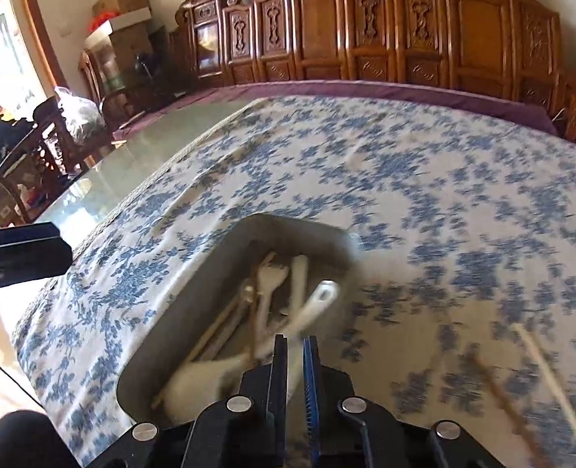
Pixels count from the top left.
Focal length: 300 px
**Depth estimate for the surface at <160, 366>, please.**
21.4 cm

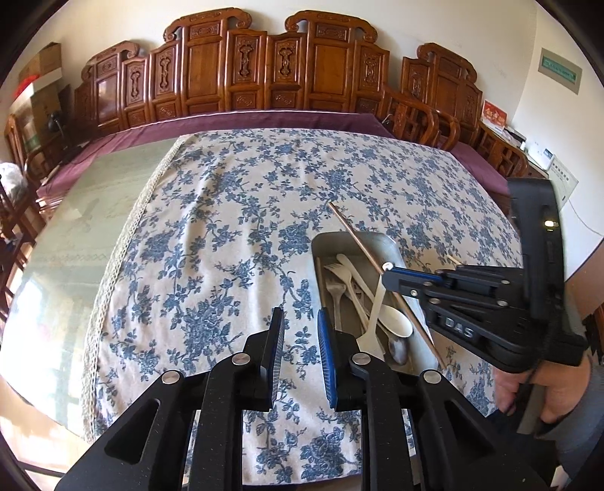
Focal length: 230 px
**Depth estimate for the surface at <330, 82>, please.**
101.9 cm

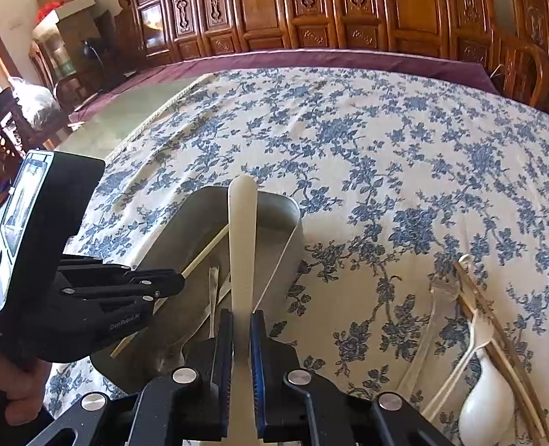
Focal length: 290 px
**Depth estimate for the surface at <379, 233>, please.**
28.7 cm

